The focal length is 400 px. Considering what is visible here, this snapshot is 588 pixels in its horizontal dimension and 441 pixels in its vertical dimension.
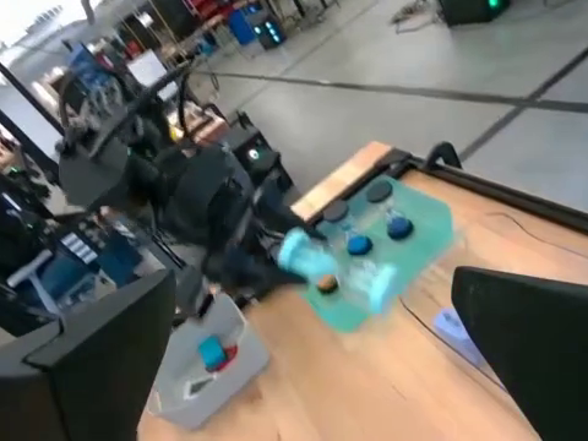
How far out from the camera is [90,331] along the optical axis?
69mm

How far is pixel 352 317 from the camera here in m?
0.621

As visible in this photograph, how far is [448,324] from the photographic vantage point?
0.463 m

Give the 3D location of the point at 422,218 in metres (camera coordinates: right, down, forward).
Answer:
(0.220, -0.003, 0.690)

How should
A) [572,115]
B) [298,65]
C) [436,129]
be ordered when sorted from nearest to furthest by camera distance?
1. [572,115]
2. [436,129]
3. [298,65]

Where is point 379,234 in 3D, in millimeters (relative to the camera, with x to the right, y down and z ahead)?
(154, 25, 728)

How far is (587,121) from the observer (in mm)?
1838

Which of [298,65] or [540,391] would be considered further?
[298,65]

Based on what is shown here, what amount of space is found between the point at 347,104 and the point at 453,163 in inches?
110.15

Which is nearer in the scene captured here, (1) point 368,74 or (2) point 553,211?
(2) point 553,211

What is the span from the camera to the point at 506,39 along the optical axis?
2.796m

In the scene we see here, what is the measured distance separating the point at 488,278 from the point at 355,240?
0.628 meters

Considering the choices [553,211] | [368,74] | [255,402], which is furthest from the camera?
[368,74]

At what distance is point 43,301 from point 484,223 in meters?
2.324

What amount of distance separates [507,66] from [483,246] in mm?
2431

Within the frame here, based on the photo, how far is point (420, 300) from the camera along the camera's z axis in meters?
0.582

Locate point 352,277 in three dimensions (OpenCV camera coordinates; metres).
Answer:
(0.099, 0.097, 0.685)

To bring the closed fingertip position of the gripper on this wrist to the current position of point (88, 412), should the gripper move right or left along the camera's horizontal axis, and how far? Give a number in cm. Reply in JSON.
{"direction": "left", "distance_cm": 4.2}

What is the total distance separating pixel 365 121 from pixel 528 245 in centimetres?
259.1

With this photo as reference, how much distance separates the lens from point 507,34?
282.9 centimetres

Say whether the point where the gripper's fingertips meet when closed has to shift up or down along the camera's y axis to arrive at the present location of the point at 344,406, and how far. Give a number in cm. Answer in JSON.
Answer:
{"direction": "down", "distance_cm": 22.6}

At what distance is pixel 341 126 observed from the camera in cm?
316.4

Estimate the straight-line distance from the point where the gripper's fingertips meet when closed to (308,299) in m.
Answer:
0.605

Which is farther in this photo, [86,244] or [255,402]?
[86,244]

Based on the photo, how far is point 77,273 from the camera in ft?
7.141

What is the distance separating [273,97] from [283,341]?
442.0cm

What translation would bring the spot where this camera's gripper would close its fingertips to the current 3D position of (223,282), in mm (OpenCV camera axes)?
(-70, 37, 243)
